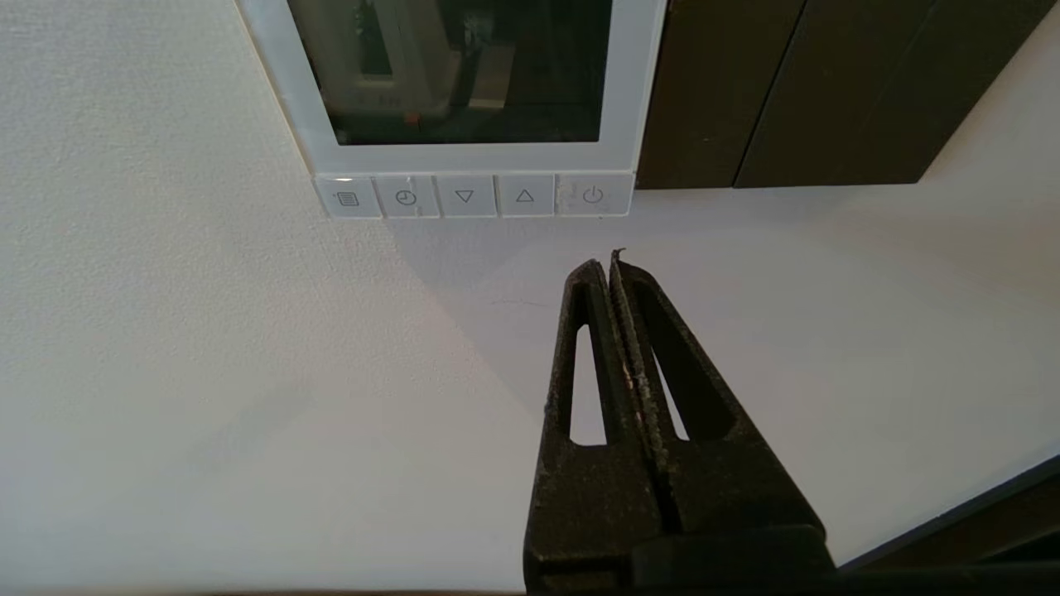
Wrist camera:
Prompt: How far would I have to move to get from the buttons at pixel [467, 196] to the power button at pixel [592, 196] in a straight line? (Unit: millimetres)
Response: 35 millimetres

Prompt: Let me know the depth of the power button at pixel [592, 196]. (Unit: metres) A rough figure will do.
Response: 0.15 metres

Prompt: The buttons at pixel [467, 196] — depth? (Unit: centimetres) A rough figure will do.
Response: 15 centimetres

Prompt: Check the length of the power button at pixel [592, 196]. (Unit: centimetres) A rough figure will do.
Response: 2 centimetres

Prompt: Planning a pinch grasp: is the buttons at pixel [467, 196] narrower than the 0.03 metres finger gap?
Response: yep

